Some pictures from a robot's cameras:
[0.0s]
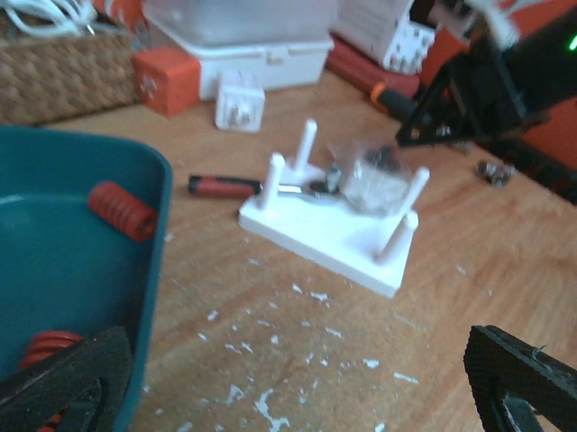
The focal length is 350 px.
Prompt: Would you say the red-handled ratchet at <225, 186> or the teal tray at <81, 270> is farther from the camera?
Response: the red-handled ratchet

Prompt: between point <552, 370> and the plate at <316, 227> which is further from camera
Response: the plate at <316, 227>

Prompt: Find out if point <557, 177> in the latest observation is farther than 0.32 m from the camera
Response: yes

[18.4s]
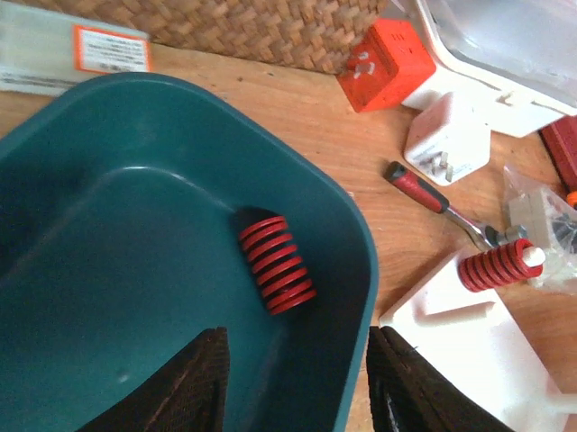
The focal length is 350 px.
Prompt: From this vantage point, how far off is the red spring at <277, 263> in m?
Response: roughly 0.20 m

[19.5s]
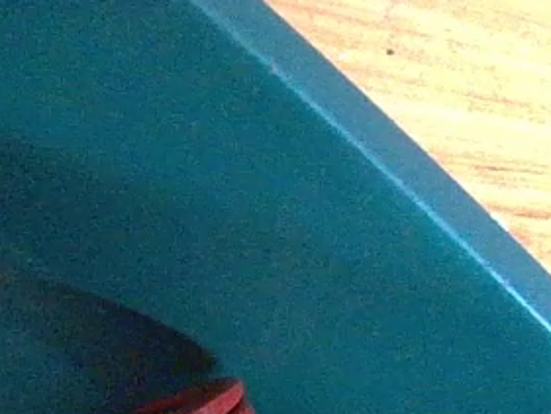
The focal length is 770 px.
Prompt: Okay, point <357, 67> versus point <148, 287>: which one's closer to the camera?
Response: point <148, 287>

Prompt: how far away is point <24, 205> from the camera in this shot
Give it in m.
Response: roughly 0.09 m

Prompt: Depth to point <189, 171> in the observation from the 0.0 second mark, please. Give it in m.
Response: roughly 0.37 m

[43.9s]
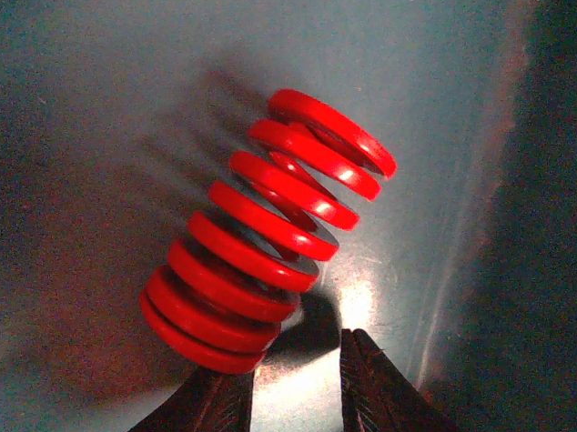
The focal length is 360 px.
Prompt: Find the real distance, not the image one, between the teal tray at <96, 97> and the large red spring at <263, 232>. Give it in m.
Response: roughly 0.05 m

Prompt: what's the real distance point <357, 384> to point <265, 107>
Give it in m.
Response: roughly 0.06 m

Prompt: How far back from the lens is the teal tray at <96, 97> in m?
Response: roughly 0.08 m

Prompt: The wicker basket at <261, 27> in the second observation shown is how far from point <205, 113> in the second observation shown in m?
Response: roughly 0.11 m

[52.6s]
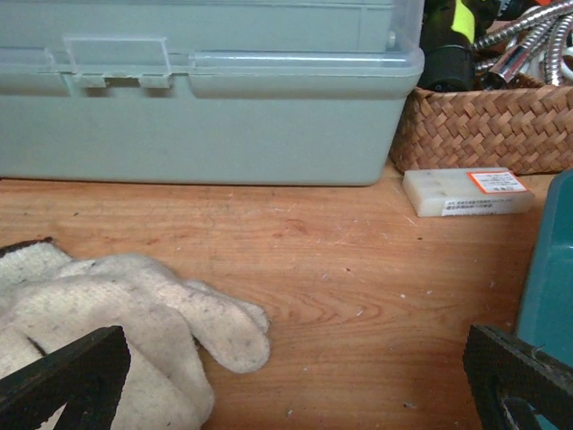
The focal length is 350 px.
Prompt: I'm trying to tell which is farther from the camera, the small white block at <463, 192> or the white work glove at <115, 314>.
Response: the small white block

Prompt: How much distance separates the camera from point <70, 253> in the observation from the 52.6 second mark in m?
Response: roughly 0.26 m

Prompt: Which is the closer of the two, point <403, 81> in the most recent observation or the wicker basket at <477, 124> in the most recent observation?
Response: point <403, 81> in the most recent observation

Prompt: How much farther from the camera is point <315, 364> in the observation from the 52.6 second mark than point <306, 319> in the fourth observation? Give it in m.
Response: 0.10 m

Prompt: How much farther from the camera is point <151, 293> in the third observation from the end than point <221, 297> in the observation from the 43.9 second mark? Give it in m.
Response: 0.04 m

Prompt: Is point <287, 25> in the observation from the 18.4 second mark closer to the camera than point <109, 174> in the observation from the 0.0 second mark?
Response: yes

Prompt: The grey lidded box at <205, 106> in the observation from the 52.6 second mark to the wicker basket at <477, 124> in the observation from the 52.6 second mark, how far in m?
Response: roughly 0.23 m

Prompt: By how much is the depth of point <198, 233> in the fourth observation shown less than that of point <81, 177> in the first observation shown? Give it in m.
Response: 0.23 m

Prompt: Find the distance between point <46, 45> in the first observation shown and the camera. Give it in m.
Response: roughly 0.32 m

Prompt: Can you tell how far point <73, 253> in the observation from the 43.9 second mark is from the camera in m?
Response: roughly 0.08 m

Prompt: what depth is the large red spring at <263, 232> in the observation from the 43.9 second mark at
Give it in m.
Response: roughly 0.06 m

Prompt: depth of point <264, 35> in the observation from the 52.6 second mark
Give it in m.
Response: roughly 0.24 m

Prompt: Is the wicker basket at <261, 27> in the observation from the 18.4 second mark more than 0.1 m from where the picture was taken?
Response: yes

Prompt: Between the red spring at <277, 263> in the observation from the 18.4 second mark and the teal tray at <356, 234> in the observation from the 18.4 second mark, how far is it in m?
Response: roughly 0.05 m

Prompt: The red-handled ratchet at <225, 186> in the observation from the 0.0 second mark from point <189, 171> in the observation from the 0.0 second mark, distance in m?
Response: roughly 0.07 m

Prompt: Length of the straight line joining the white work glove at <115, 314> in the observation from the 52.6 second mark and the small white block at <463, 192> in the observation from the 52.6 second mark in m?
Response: roughly 0.27 m

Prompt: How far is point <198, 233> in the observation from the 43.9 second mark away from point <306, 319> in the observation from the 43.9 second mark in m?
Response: roughly 0.05 m

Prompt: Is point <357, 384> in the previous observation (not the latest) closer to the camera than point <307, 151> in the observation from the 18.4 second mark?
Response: yes

